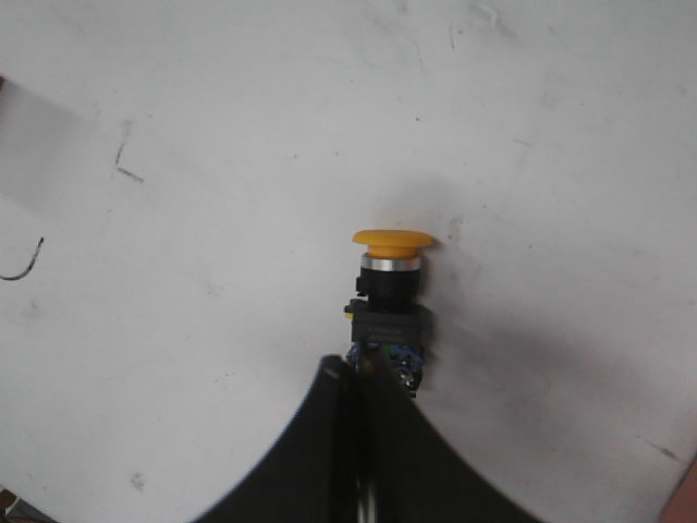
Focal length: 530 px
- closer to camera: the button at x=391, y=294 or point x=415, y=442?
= point x=415, y=442
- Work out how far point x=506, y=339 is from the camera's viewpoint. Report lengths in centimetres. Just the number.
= 27.2
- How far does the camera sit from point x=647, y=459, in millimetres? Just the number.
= 262
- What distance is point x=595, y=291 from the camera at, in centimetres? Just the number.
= 26.3
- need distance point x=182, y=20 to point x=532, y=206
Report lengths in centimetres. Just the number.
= 21.0
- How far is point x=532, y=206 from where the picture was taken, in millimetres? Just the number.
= 267
